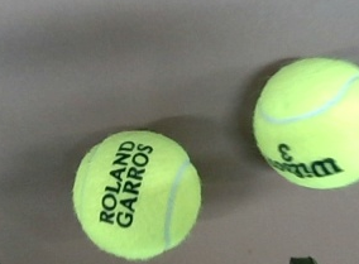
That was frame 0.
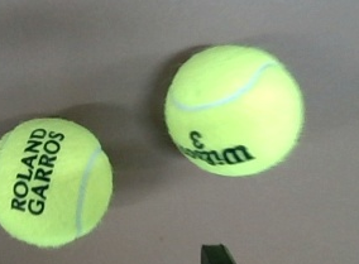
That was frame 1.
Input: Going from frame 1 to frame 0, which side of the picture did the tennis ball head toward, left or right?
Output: right
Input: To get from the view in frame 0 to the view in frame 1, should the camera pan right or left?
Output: right
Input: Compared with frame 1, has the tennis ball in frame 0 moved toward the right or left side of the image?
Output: right
